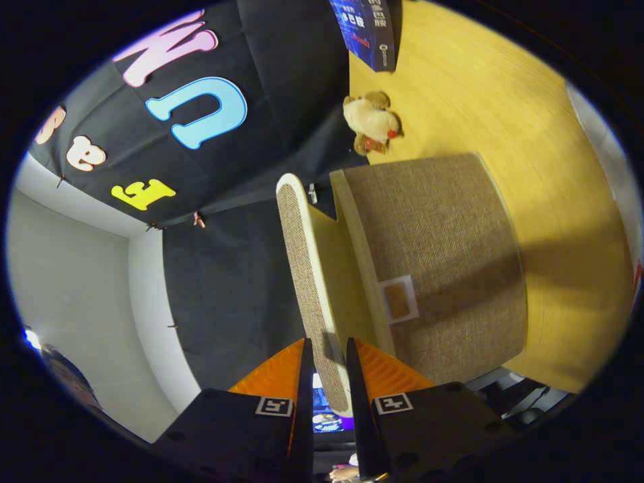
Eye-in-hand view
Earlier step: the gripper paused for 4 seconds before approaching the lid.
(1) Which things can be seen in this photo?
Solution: A woven-textured box with a raised lid, a plush toy, a dark blue box, colorful letters on a black backdrop, and a gripper with orange fingers are in view.
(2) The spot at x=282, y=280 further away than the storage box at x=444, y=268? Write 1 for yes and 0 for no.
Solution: 1
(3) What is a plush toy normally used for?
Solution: It is normally used for play, cuddling or decoration.
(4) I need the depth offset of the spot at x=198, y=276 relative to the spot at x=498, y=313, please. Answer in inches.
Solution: Around 37.0 inches
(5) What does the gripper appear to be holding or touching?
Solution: It appears to have the edge of the woven-textured box's lid between its fingers.
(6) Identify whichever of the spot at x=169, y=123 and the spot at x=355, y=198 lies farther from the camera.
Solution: The spot at x=169, y=123
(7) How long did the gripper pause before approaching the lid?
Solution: 4 seconds
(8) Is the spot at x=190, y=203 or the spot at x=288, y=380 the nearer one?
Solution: The spot at x=288, y=380
